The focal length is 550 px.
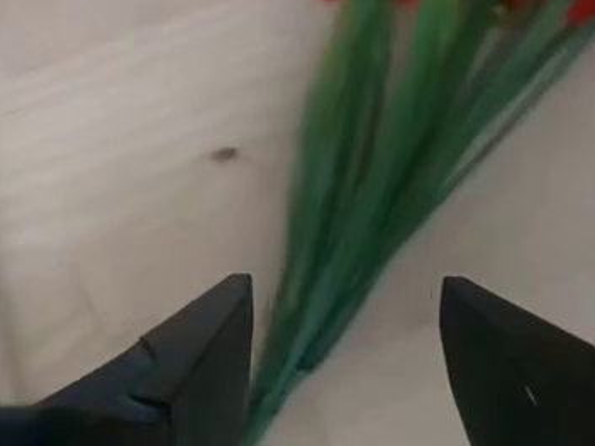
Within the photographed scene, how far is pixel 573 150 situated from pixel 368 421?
87 mm

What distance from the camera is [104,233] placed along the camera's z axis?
134 millimetres

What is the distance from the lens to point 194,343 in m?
0.074

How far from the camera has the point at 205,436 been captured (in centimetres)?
7.3

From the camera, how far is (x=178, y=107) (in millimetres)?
128

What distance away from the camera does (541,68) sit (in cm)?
12.8

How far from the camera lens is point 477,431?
0.089 m

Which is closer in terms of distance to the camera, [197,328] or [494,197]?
[197,328]

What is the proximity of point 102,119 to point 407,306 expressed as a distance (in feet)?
0.288

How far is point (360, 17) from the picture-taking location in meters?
0.117

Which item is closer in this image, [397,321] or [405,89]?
[405,89]

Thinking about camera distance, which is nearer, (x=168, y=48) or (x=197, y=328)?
(x=197, y=328)

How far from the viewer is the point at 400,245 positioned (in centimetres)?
13.5

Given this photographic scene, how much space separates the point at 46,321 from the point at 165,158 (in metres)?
0.051

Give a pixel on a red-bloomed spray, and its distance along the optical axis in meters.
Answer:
(433,95), 0.122 meters

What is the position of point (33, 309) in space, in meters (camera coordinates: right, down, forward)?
(-0.066, 0.021, 0.136)

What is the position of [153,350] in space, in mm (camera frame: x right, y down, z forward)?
(-19, 16, 71)
